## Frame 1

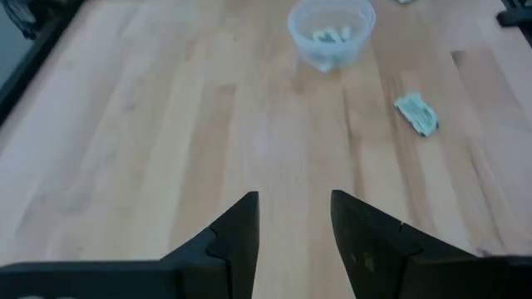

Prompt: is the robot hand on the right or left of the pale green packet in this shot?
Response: left

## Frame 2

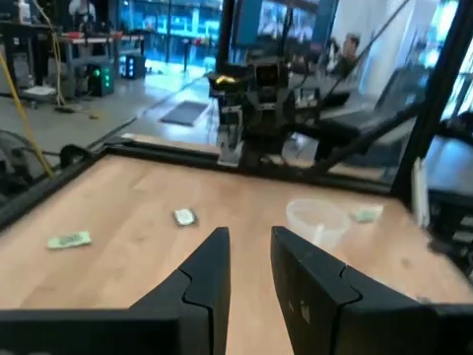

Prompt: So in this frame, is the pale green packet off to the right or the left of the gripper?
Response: left

